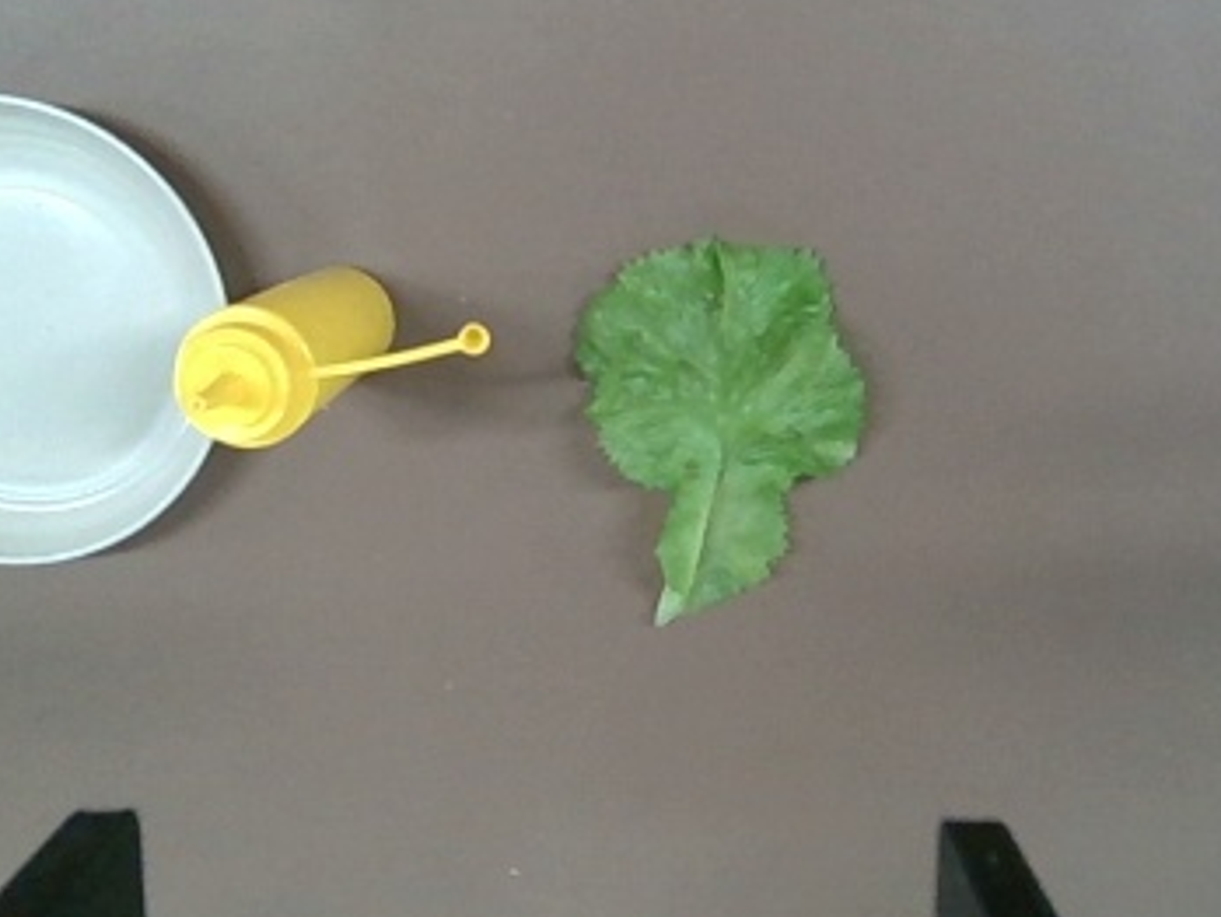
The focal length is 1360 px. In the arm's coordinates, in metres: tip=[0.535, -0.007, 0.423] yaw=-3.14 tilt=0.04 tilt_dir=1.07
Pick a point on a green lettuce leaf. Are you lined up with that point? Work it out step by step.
Green lettuce leaf: at (729, 390)
Where the gripper would land: (625, 353)
Offset right in the picture ≈ 0.043 m
Offset up in the picture ≈ -0.015 m
Picture right, in the arm's axes = (cos(yaw), sin(yaw)) = (cos(-3.14), sin(-3.14)) = (-1.000, -0.002)
Picture up, in the arm's axes = (-sin(yaw), cos(yaw)) = (0.002, -1.000)
Move = offset right · picture right + offset up · picture up = 0.043 · (-1.000, -0.002) + (-0.015) · (0.002, -1.000) = (-0.043, 0.015) m
Target = tip + move = (0.535, -0.007) + (-0.043, 0.015) = (0.492, 0.008) m
Length of the move = √((-0.043)² + 0.015²) = 0.046 m
Lined up (within 0.02 m)? 0.046 ≥ 0.02, so no
